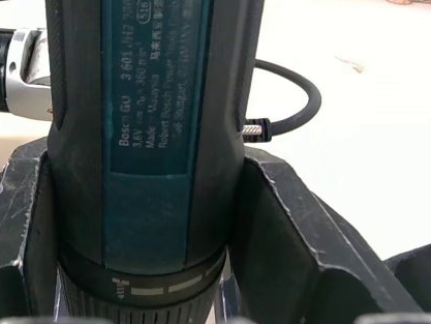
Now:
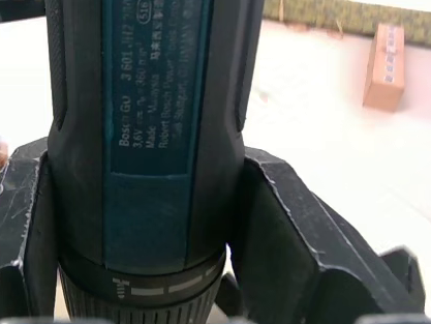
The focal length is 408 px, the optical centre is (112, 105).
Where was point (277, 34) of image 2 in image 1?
[372, 6]
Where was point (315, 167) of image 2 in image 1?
[424, 147]
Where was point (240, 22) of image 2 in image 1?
on the gripper
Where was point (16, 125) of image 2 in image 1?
hidden
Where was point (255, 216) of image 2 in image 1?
on the gripper
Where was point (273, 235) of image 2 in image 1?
on the gripper
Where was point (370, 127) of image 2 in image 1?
out of view
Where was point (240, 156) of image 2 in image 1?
on the gripper
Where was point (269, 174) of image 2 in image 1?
on the gripper
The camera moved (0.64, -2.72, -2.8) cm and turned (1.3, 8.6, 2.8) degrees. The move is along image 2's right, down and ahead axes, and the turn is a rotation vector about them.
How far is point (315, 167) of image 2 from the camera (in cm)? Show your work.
Same point in image 1: (424, 147)
Lens distortion: too large to triangulate
Estimated depth ≈ 37.1 cm
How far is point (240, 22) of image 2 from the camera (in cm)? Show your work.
Same point in image 1: it moves with the camera, so can't triangulate
Estimated depth ≈ 6.0 cm
